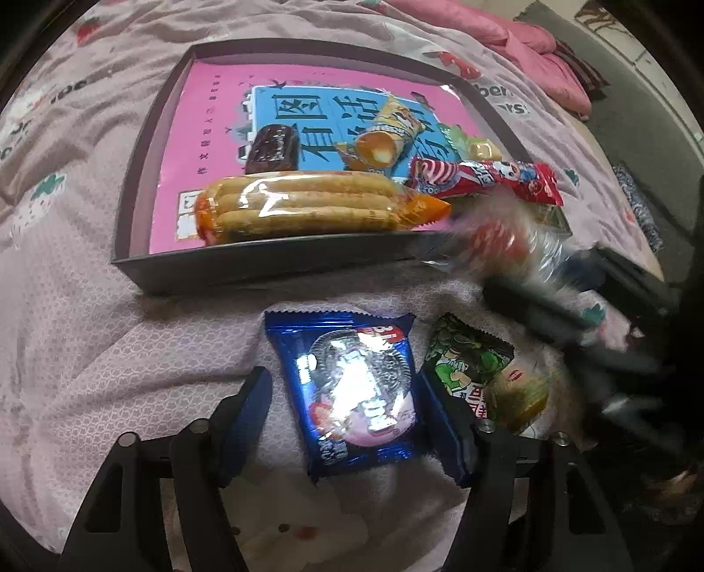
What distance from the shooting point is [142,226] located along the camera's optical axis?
0.316 ft

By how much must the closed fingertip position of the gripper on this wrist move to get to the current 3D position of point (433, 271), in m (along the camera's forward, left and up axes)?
(0.016, -0.049, 0.052)

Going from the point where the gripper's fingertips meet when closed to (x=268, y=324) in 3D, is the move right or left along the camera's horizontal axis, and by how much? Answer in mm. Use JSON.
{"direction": "left", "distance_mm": 32}

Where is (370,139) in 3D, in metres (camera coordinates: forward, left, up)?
(0.132, -0.013, 0.090)

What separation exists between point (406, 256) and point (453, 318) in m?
0.043

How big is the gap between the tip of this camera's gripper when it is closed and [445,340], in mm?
53

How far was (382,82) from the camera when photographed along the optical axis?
0.205 meters

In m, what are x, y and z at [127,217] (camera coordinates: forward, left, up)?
(0.083, 0.092, 0.035)

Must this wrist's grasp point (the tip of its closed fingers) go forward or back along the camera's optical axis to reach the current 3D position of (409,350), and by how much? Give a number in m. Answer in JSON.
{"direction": "back", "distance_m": 0.019}

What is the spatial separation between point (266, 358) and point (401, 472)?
0.083 meters

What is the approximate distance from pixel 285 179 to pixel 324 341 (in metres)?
0.064

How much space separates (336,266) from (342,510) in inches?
4.48

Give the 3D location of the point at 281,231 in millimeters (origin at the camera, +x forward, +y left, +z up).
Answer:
(90, 23, 24)

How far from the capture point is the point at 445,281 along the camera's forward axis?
0.484 ft

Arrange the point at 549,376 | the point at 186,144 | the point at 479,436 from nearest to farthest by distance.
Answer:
the point at 479,436 < the point at 186,144 < the point at 549,376

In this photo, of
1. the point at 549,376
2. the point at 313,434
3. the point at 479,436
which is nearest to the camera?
the point at 479,436

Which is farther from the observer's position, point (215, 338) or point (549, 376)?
point (549, 376)

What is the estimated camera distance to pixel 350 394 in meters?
0.099

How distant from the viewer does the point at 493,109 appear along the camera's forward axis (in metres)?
0.209

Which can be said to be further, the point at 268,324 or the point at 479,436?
the point at 268,324

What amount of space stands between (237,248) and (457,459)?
0.098 meters

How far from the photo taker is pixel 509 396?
117 millimetres

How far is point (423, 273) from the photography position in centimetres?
14.5

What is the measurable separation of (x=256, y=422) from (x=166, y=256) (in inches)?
2.71

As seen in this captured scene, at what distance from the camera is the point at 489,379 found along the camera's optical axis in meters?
0.122

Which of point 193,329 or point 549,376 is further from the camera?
point 549,376

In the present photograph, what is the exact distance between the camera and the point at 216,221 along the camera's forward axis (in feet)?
0.270
